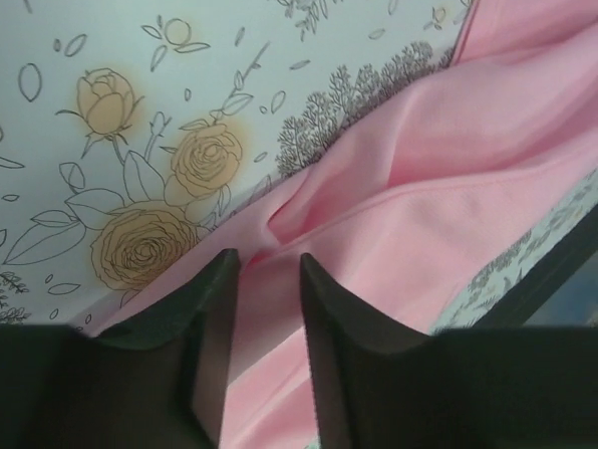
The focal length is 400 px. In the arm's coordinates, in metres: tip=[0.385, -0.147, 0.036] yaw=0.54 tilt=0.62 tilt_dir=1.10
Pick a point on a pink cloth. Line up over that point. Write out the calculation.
Pink cloth: pixel (438, 180)
Where the gripper would land: (255, 247)
Error right in the image ≈ 0.069 m
Error up in the image ≈ 0.022 m
Image right, in the arm's axes = (cos(yaw), sin(yaw)) = (cos(0.54), sin(0.54)) = (0.858, 0.514)
Image up, in the arm's axes = (-sin(yaw), cos(yaw)) = (-0.514, 0.858)
Move = error right × image right + error up × image up = 0.069 × (0.858, 0.514) + 0.022 × (-0.514, 0.858) = (0.048, 0.054) m
Goal = tip + move = (0.385, -0.147) + (0.048, 0.054) = (0.433, -0.093) m
Distance to move = √(0.048² + 0.054²) = 0.072 m
Lined up to begin with (within 0.02 m)? 0.072 ≥ 0.02, so no
